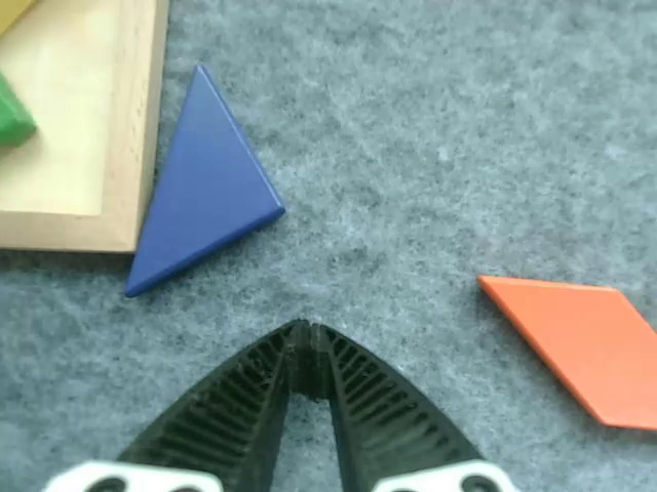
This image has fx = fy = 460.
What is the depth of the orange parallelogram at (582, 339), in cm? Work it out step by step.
Physical size ≈ 2.7 cm
Edges: (550, 368), (628, 300)
Size in the image = √((628 − 550)² + (368 − 300)²) = 103 px
Depth = focal length × physical size / size in the image = 460 × 2.7 / 103 = 12.1 cm
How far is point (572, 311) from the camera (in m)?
0.122
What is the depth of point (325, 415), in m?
0.127
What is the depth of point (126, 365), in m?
0.127
